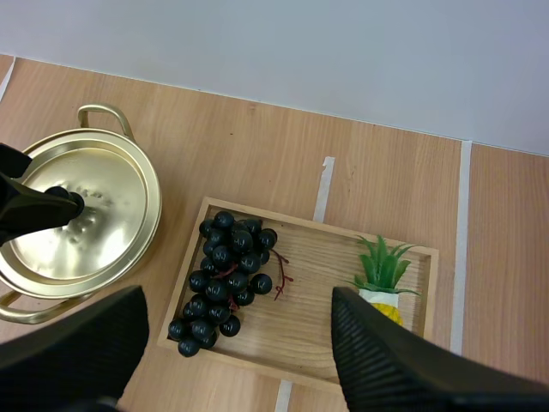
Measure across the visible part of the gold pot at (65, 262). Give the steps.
Physical size: about 20.1 cm
Edges: (59, 314), (111, 106)
Size in pixels = sqrt((111 - 59)^2 + (314 - 106)^2) = 214 px
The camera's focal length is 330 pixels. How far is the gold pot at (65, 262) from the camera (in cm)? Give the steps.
Distance = focal length * physical size / size in pixels = 330 * 20.1 / 214 = 31.0 cm
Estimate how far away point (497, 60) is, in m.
0.29
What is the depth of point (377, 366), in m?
0.08
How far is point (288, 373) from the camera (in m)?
0.32
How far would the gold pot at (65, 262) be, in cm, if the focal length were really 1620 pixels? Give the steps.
Distance = focal length * physical size / size in pixels = 1620 * 20.1 / 214 = 152.2 cm
